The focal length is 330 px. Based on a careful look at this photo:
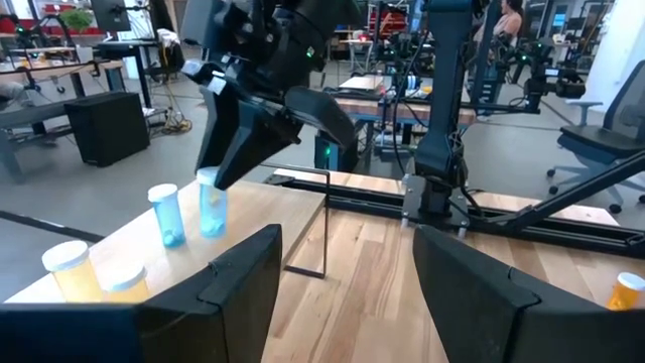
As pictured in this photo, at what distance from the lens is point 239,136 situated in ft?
0.877

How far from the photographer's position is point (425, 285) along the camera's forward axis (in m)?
0.096

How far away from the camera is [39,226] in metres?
2.050

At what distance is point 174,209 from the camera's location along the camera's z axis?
1.069ft

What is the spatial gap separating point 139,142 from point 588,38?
4.942 metres

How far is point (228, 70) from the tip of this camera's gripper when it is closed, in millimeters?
209

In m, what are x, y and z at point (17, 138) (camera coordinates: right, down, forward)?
(-2.766, -0.411, 2.909)

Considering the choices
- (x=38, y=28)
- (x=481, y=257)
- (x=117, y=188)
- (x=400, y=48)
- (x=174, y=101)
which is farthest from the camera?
(x=174, y=101)

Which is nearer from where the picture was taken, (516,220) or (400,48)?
(516,220)

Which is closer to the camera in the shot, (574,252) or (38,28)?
(574,252)

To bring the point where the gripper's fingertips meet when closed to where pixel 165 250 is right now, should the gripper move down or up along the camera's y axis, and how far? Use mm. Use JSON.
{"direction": "down", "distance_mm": 49}

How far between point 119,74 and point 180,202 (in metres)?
3.840

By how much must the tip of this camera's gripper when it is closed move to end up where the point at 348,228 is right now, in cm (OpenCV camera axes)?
(3.5, 6.6, 52.0)

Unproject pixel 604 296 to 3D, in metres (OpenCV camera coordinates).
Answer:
(0.407, 0.164, 0.470)

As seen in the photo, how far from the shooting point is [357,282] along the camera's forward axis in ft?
1.629

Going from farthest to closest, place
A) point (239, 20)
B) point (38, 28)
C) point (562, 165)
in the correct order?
1. point (38, 28)
2. point (562, 165)
3. point (239, 20)

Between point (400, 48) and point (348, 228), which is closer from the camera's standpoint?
point (348, 228)

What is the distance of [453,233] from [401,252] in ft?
0.398

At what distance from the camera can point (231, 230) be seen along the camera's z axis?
365mm

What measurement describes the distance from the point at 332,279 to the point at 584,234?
1.527 ft

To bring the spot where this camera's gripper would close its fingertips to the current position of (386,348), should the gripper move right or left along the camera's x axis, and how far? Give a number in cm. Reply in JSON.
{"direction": "right", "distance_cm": 6.5}

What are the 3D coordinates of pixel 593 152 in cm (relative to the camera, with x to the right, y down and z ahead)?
(190.0, -22.3, 228.5)

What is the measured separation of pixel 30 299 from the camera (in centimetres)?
27.1

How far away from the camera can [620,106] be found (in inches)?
94.07

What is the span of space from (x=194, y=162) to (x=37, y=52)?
5.782ft

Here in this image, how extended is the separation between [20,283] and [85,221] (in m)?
0.570

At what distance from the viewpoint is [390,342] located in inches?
15.89
